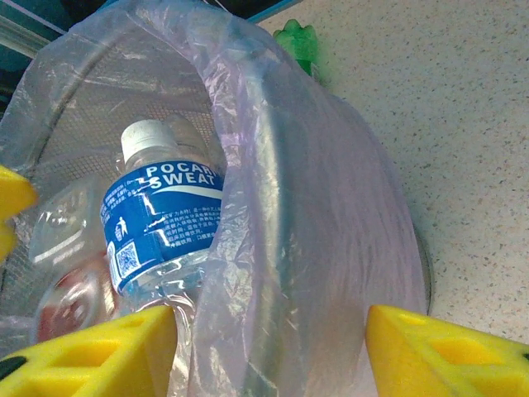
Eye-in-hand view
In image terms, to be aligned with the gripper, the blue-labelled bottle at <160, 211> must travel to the right.
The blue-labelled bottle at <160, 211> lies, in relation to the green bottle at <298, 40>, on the left side of it in the image.
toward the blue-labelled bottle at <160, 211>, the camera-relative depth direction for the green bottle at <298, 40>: closer
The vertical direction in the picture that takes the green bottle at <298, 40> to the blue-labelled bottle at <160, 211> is down.
